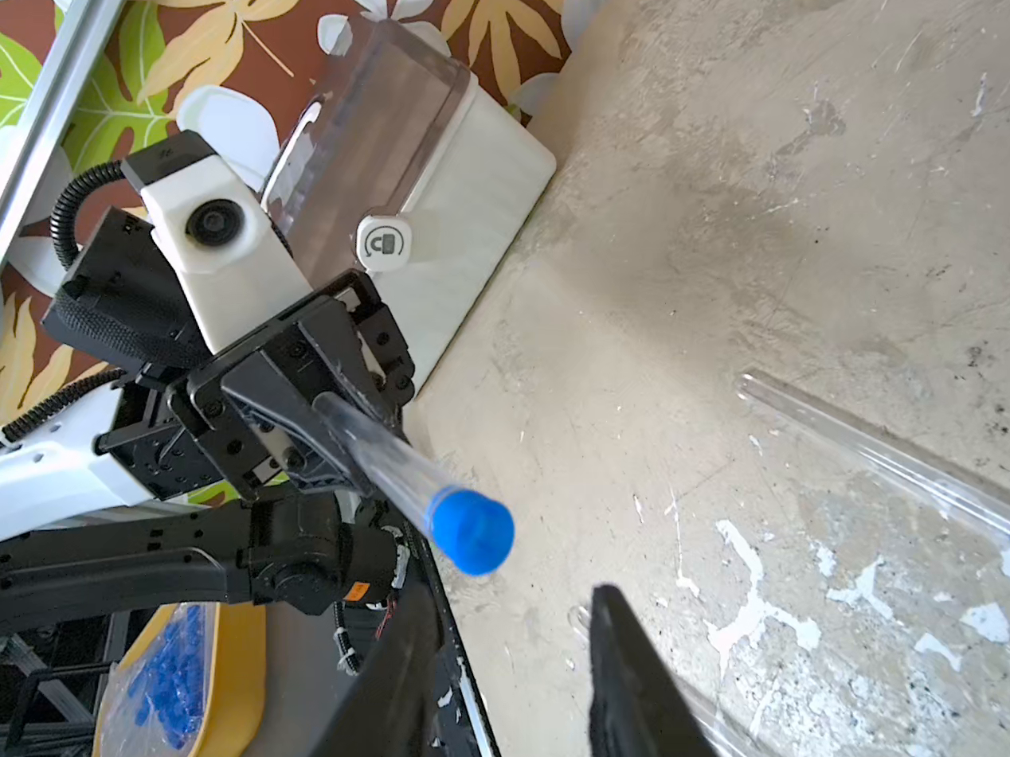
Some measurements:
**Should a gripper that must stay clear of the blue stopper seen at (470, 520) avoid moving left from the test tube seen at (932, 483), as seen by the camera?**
yes

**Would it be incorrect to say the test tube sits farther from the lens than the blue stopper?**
no

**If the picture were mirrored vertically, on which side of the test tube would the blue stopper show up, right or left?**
left

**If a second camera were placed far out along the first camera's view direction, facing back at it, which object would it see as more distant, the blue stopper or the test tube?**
the blue stopper

